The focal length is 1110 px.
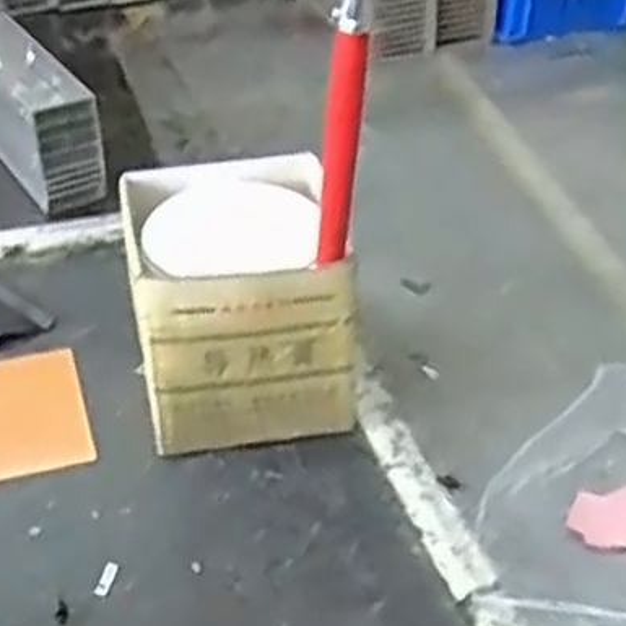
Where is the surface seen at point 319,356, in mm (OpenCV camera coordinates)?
(3, 22, 551)

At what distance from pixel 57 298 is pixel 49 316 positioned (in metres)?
0.017

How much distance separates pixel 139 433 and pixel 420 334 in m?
0.178

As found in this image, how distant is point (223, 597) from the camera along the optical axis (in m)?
0.495

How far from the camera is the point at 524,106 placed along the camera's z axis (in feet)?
3.012

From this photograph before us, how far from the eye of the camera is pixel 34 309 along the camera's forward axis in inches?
26.42

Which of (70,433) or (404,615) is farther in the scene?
(70,433)

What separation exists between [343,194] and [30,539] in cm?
21.9

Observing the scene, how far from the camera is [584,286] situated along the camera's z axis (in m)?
0.708

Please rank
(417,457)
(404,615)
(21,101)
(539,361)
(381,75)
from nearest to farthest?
(404,615) < (417,457) < (539,361) < (21,101) < (381,75)

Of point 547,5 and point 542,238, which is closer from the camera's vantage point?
point 542,238

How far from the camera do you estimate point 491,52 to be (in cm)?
99.7

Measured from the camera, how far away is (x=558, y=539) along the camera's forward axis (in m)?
0.526

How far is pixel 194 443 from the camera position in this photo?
0.563m

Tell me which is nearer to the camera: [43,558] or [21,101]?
[43,558]

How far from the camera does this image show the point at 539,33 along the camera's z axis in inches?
40.33

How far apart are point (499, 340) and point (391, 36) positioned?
0.402 m

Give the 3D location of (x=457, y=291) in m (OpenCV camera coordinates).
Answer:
(0.089, -0.013, 0.691)

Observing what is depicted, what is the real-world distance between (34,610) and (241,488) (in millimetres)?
117

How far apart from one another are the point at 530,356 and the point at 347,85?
0.249 metres

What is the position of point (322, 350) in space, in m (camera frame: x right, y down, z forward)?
(0.005, 0.018, 0.549)

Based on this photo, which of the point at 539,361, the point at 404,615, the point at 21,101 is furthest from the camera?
the point at 21,101

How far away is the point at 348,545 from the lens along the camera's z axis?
20.52 inches
